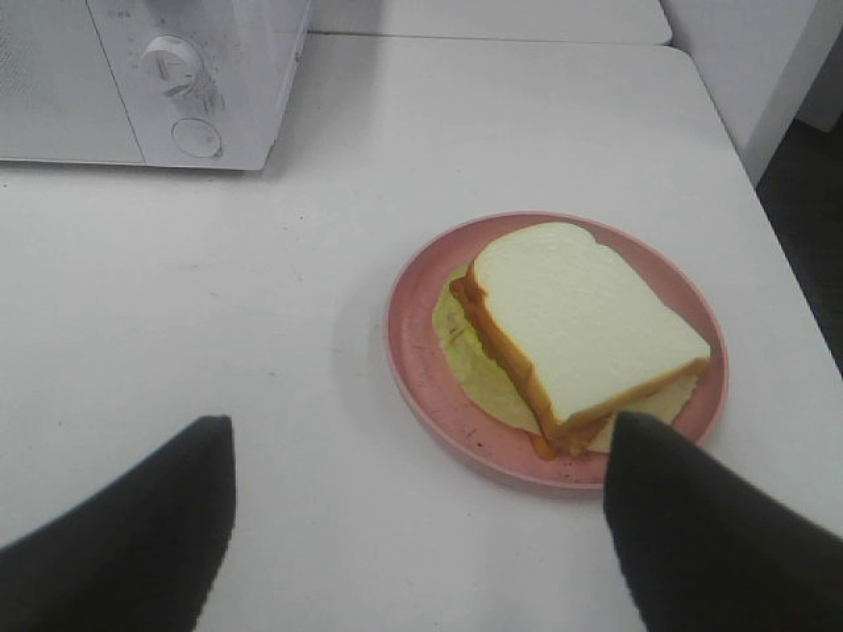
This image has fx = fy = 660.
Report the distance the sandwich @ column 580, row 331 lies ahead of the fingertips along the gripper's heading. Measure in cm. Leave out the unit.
24.1
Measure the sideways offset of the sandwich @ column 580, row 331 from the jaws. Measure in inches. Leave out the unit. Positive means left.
-3.8
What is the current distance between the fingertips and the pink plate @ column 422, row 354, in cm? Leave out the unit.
29.3
